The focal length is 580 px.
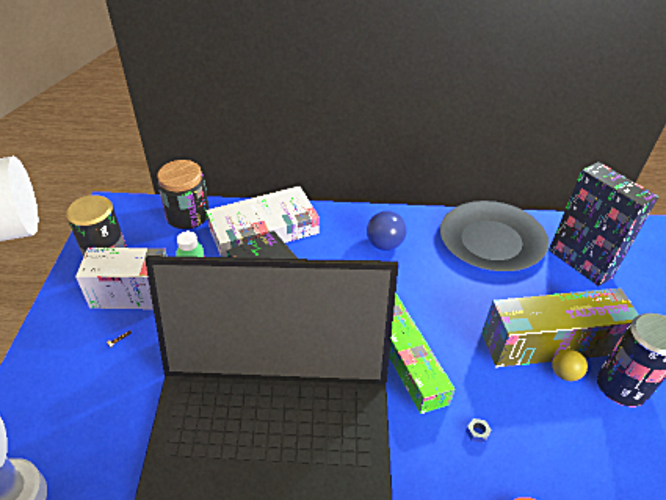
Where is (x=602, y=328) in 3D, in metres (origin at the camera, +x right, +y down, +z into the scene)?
(0.356, 0.106, 0.801)

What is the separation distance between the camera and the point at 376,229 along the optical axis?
0.96 meters

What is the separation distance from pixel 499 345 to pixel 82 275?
615 millimetres

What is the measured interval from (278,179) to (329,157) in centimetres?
14.5

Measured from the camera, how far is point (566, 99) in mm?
1277

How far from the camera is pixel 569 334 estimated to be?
0.80 metres

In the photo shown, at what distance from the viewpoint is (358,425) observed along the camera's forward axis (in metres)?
0.74

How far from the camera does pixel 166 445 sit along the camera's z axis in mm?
710

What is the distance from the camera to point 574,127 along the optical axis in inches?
52.02

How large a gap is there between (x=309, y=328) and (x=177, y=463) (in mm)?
240

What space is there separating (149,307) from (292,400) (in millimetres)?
288

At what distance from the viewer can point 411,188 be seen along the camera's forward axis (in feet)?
4.77

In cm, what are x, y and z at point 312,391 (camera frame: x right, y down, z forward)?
(-2.8, 19.3, 77.8)

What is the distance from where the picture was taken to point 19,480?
2.073 ft
